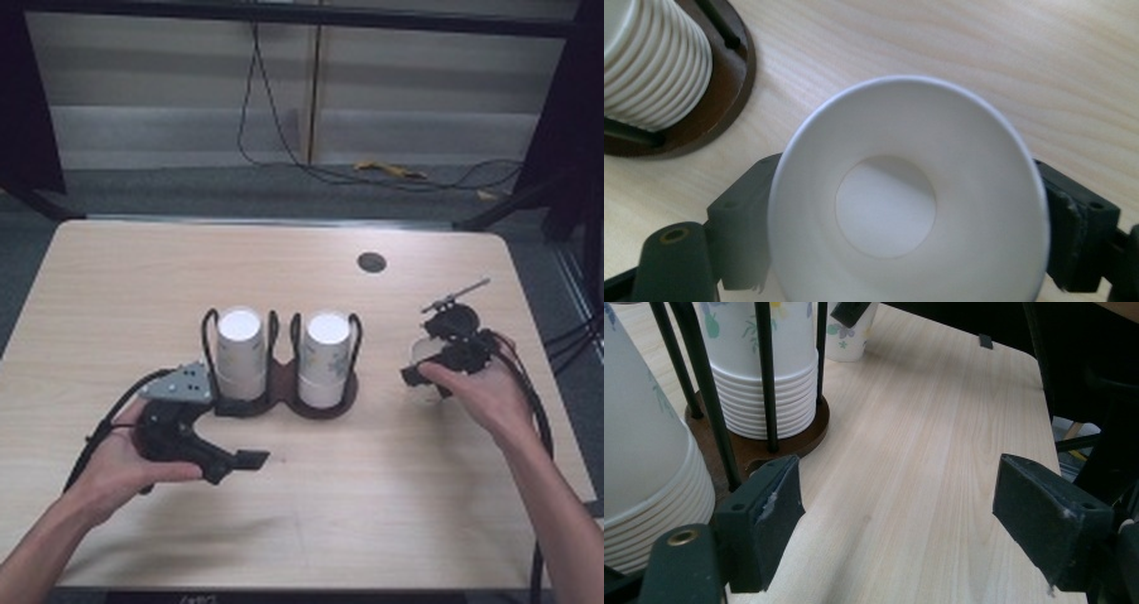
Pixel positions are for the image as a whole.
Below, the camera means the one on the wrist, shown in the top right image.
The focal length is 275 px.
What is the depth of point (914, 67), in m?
0.160
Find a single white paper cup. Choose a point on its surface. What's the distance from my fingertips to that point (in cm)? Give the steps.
Where the fingertips would meet: at (893, 166), depth: about 11.2 cm
Single white paper cup: at (906, 207), depth: about 13.7 cm
Forward = object depth - fingertip depth = 13.7 - 11.2 = 2.5 cm
Right of the fingertips: about 0.9 cm
Down from the fingertips: about 2.2 cm
Total distance = sqrt(forward^2 + right^2 + down^2) = sqrt(2.5^2 + 0.9^2 + 2.2^2) = 3.4 cm
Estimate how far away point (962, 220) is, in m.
0.104
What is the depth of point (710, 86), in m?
0.143
